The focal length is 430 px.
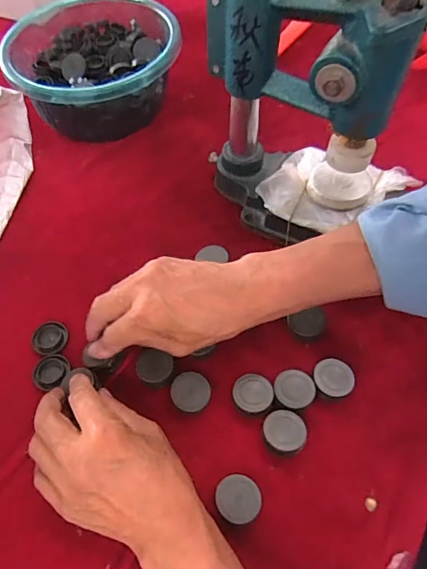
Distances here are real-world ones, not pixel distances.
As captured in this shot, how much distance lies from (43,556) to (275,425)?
0.198 m

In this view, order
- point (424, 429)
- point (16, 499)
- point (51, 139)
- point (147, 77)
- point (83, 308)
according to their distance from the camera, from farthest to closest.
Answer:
point (51, 139), point (147, 77), point (83, 308), point (424, 429), point (16, 499)

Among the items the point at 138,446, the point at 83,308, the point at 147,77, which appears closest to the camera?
the point at 138,446

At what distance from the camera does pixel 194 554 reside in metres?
0.267

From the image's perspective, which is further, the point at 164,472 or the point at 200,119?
the point at 200,119

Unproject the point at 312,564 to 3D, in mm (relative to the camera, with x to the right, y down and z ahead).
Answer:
(67, 196, 304)

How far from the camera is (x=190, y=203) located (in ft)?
1.608

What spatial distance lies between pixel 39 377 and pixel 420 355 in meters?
0.332

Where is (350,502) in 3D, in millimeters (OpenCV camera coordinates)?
(99, 161, 327)

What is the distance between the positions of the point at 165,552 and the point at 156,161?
1.332 ft

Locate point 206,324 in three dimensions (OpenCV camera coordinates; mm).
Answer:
(-7, 31, 322)

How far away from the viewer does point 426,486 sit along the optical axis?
334mm

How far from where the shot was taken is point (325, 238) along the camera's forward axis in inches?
13.85

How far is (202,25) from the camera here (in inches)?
25.26

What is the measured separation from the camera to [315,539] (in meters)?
0.314

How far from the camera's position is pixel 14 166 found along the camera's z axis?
1.590 feet

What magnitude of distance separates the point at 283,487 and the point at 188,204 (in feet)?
0.989

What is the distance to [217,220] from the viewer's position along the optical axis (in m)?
0.477

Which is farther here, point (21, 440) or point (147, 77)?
point (147, 77)

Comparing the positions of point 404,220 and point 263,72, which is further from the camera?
point 263,72

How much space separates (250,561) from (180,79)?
0.572 meters

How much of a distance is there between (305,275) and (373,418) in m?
0.133

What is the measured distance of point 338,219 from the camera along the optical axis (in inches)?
16.97
